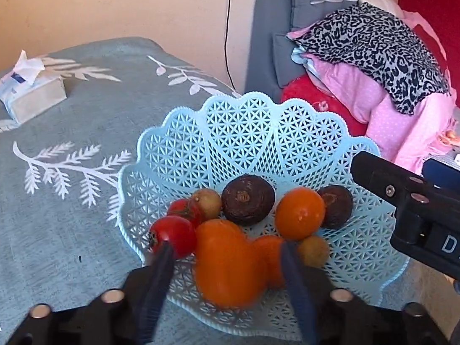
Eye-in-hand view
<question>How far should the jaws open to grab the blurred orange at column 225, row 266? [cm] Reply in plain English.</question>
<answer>Edge to edge, the blurred orange at column 225, row 266 spans 4 cm.</answer>
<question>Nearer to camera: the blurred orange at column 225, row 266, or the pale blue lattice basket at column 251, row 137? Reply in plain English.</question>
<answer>In the comparison between the blurred orange at column 225, row 266 and the pale blue lattice basket at column 251, row 137, the closer to the camera is the blurred orange.</answer>
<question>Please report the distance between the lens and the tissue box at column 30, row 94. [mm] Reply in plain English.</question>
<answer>The camera sees the tissue box at column 30, row 94 at a depth of 269 mm.</answer>
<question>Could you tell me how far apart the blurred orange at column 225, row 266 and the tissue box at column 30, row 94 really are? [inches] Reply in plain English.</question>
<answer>distance from the blurred orange at column 225, row 266 to the tissue box at column 30, row 94 is roughly 14 in</answer>
